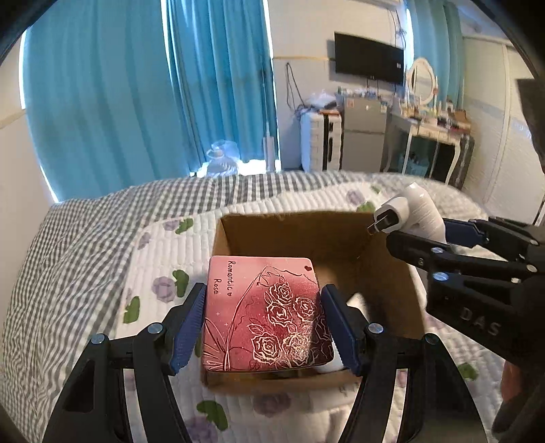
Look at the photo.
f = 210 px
Please determine how far apart the open cardboard box near (385, 273) and the pink rose-printed tin near (266, 314) are.
About 8.4 inches
Let me know the depth of the pink rose-printed tin near (266, 314).
About 4.1 inches
What is the true 3D distance from the surface at (165, 69) to the surface at (281, 73)?
About 41.1 inches
How far into the scene is the surface at (93, 205), counting from the camera?
About 18.9 inches
